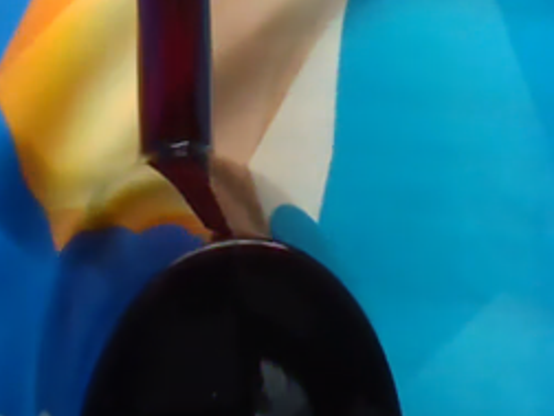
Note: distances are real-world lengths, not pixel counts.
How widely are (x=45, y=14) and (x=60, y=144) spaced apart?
46 millimetres

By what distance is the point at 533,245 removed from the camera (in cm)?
37.3

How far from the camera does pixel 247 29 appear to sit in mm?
356

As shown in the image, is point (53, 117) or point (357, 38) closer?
point (53, 117)

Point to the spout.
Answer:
(172, 7)

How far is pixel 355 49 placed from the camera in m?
0.367

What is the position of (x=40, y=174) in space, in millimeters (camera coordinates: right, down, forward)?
(-82, -11, 342)

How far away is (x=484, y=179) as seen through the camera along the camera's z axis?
372 millimetres

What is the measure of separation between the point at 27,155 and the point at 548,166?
0.628 ft

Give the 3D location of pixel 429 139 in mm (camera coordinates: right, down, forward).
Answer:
(57, -25, 370)

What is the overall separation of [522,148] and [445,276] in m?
0.056

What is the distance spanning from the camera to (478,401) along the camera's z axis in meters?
0.366

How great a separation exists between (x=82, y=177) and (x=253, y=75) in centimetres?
7.1

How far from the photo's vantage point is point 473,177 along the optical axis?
372 mm

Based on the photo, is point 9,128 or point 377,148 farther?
point 377,148

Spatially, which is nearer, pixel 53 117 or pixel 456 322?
pixel 53 117

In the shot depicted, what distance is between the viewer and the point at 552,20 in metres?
0.380

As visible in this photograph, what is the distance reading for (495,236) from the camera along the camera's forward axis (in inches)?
14.63
